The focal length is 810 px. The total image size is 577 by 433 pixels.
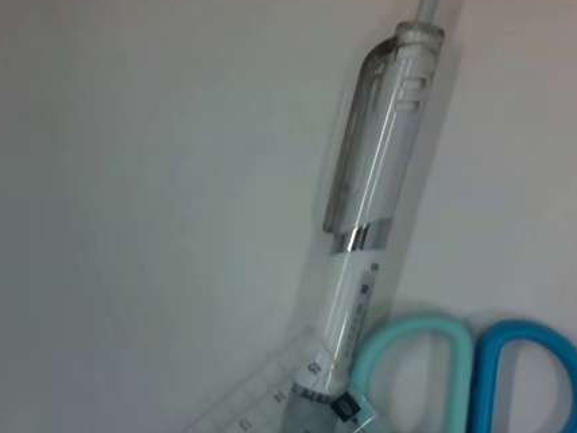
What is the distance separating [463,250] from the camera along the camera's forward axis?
185mm

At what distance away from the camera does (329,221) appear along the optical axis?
0.596ft

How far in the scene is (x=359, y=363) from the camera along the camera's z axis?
0.177m

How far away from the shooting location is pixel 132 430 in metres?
0.188

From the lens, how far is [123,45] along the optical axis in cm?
19.1

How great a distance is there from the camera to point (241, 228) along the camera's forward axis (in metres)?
0.188

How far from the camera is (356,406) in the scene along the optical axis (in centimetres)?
17.3

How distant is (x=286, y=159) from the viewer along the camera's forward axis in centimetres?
18.8

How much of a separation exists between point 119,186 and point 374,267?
62 mm

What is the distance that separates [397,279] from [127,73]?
0.079 metres

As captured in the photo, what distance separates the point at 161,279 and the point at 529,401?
0.087 meters

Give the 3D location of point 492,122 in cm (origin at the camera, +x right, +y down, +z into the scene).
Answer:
(4.5, -2.1, 18.6)

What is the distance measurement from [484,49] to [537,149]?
0.99 inches

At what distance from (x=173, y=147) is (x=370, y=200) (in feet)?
0.157

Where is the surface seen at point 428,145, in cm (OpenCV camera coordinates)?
(3.1, -1.6, 18.7)

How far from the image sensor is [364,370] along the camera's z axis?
17.6 cm

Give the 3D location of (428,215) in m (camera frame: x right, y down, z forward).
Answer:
(0.031, 0.000, 0.186)
